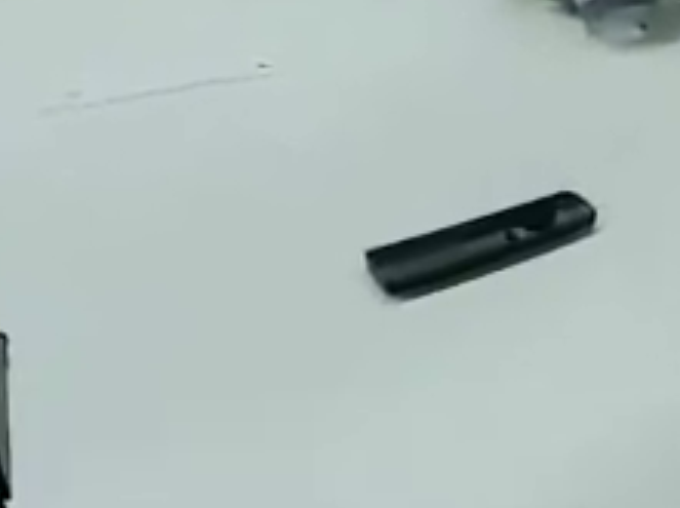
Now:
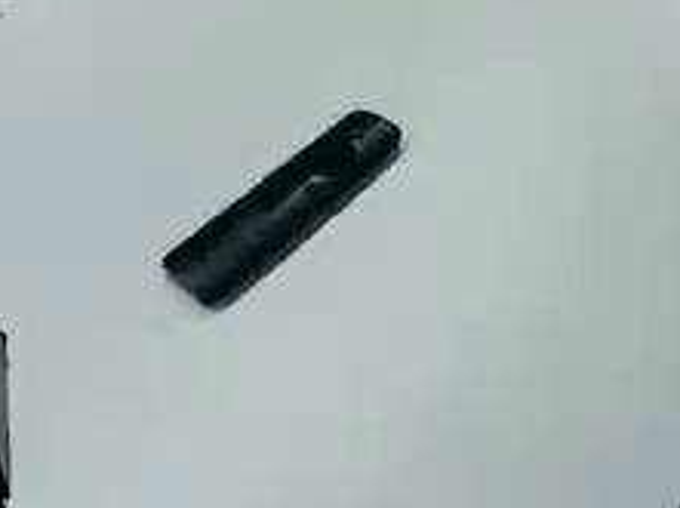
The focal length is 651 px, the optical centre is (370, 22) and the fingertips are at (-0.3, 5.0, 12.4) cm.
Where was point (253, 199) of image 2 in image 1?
[459, 230]
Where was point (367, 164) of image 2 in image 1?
[564, 231]
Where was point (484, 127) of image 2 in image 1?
[673, 226]
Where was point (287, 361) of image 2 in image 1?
[444, 355]
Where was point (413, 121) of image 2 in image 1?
[610, 207]
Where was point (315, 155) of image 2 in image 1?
[520, 213]
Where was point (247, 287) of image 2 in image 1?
[437, 289]
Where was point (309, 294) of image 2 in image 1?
[486, 313]
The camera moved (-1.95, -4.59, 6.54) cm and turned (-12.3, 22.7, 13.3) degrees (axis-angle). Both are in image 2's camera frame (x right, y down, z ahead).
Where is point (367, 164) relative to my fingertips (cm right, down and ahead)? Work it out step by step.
In image 1: (564, 231)
Lens distortion: too large to triangulate
Depth: about 34.9 cm
Right of the camera: about -0.2 cm
Down from the camera: about 7.8 cm
Offset = (right, down, depth) - fingertips = (-0.2, 7.8, 34.9) - (-0.3, 5.0, 12.4) = (0.1, 2.8, 22.5) cm
Would closing now pinch that exact spot? no
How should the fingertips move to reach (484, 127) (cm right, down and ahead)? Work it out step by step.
In image 1: (673, 226)
Lens distortion: too large to triangulate
Depth: about 38.1 cm
Right of the camera: about 6.8 cm
Down from the camera: about 6.3 cm
Offset = (right, down, depth) - fingertips = (6.8, 6.3, 38.1) - (-0.3, 5.0, 12.4) = (7.1, 1.3, 25.7) cm
Would closing now pinch that exact spot? no
